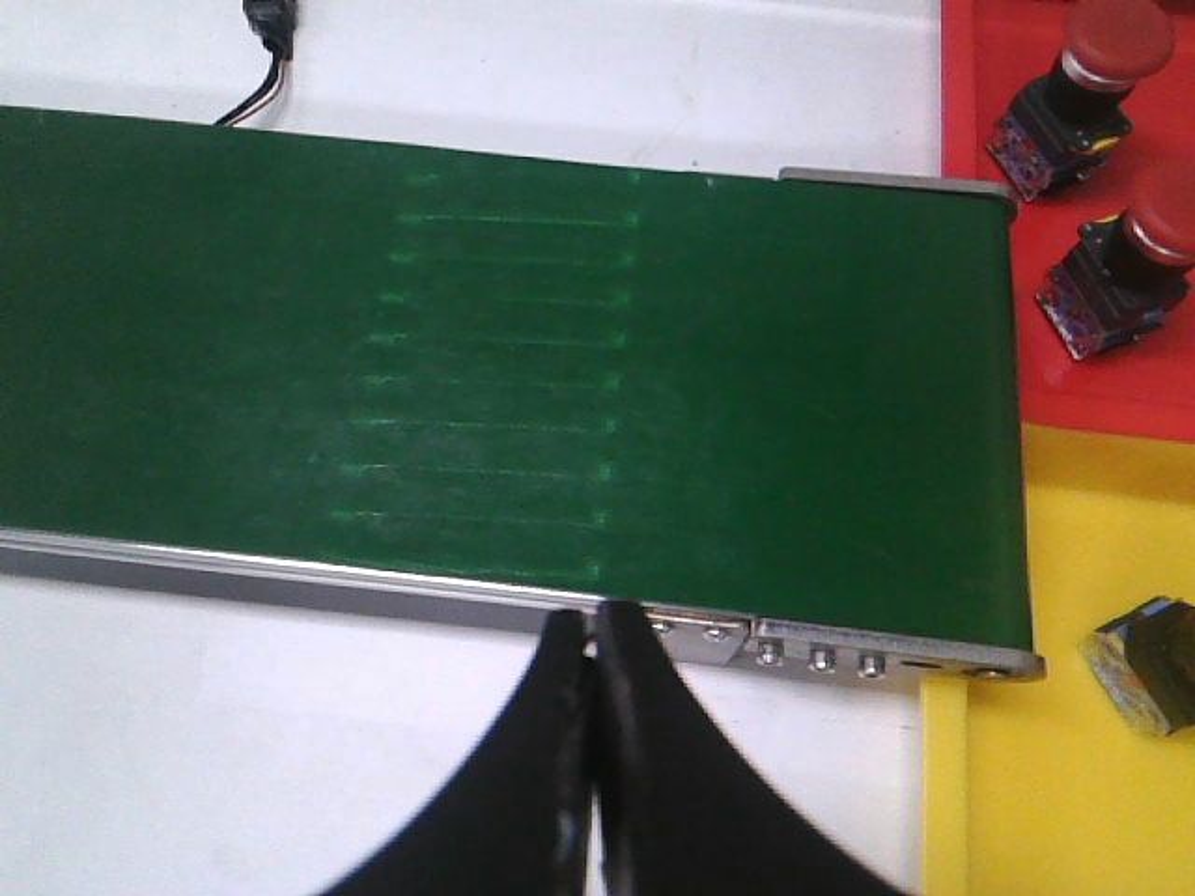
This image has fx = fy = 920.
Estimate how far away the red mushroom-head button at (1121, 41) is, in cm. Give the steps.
Actual span ≈ 3.6 cm
Opposite edges: (1067, 41), (1173, 41)
Span in pixels = 1173 - 1067 = 106 px
Depth = focal length × actual span / span in pixels = 920 × 3.6 / 106 = 31.2 cm
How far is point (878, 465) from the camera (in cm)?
27.1
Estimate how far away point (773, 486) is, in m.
0.27
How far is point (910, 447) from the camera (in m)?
0.27
